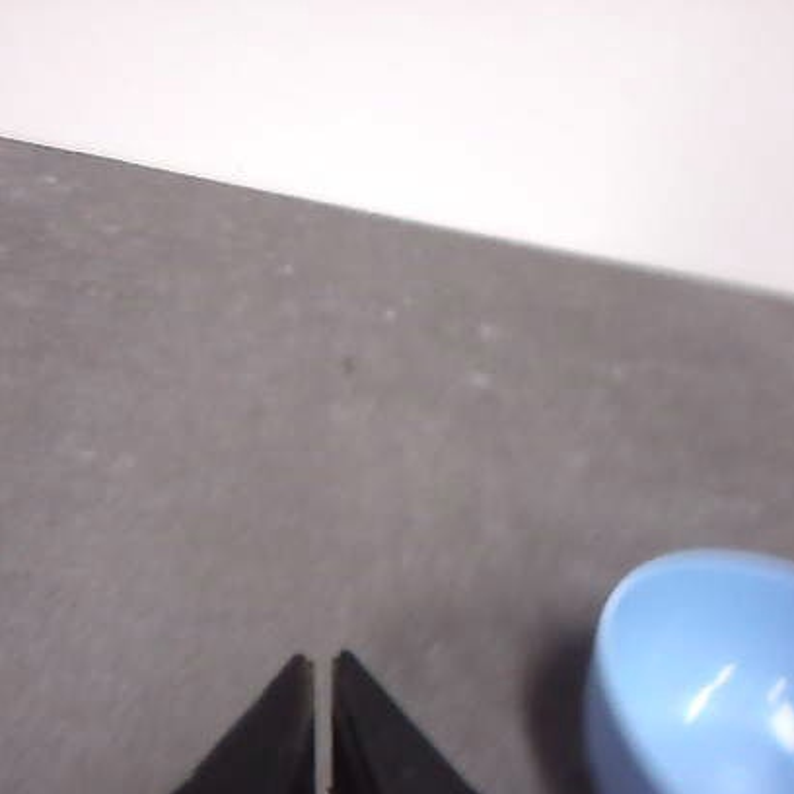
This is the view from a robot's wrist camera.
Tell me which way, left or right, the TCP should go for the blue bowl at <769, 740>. The blue bowl at <769, 740>? right.
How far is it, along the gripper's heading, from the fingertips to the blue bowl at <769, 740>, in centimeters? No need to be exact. It's 14 centimeters.
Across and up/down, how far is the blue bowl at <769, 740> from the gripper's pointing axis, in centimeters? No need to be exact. Shift 15 centimeters to the right and 12 centimeters down.
